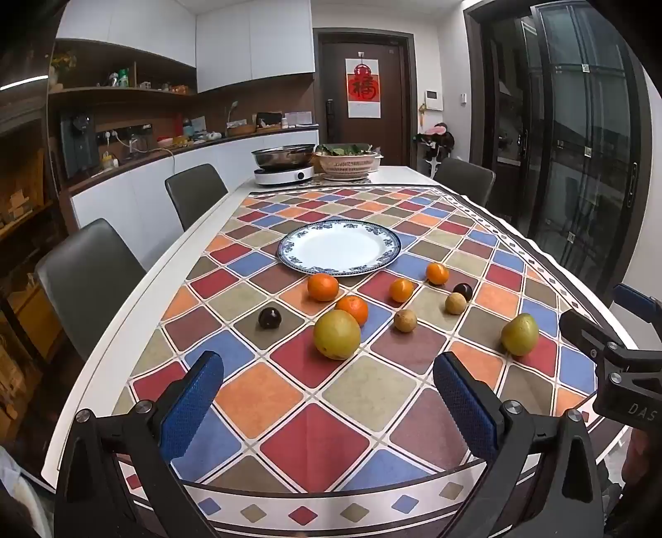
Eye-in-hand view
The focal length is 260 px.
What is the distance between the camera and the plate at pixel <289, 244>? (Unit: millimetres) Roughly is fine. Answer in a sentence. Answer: The camera is separated from the plate at pixel <289, 244> by 463 millimeters.
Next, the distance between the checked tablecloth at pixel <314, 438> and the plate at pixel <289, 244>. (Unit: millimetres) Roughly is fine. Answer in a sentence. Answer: The actual distance between the checked tablecloth at pixel <314, 438> and the plate at pixel <289, 244> is close to 348 millimeters.
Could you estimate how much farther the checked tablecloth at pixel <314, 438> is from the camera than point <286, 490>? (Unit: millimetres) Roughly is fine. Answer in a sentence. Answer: Along the optical axis, the checked tablecloth at pixel <314, 438> lies beyond point <286, 490> by 39 millimeters.
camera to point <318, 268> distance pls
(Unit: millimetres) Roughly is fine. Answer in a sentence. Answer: From the viewpoint of this photo, point <318, 268> is 386 millimeters away.
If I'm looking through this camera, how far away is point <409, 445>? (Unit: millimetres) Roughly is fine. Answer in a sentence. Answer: Relative to the camera, point <409, 445> sits at a depth of 171 millimeters.
